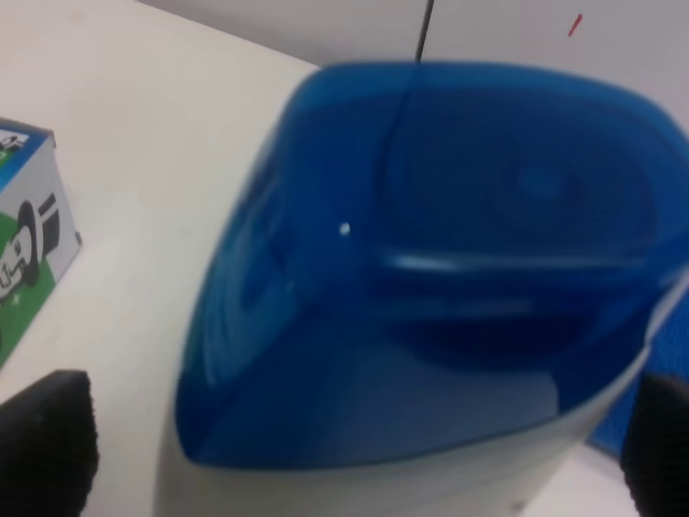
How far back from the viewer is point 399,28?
1.164 ft

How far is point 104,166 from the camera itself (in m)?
0.30

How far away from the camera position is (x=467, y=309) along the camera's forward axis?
0.22 m

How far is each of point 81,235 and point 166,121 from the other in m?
0.09

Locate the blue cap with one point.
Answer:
(452, 248)

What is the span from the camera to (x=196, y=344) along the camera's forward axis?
24.2 centimetres

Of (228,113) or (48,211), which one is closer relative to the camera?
(48,211)

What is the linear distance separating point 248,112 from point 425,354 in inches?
7.22

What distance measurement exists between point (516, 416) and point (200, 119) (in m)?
0.22

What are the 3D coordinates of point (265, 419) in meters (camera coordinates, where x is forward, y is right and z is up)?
(0.223, -0.026, -0.054)

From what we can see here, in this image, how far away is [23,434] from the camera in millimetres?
94

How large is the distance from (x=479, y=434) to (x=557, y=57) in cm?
20.7

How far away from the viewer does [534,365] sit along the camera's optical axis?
222mm

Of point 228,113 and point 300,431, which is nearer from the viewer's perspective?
point 300,431

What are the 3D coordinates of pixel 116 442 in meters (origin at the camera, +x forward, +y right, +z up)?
(0.211, -0.073, -0.058)

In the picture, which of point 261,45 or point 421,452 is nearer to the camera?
point 421,452

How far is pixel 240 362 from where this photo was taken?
234 mm

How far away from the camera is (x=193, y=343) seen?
0.794ft
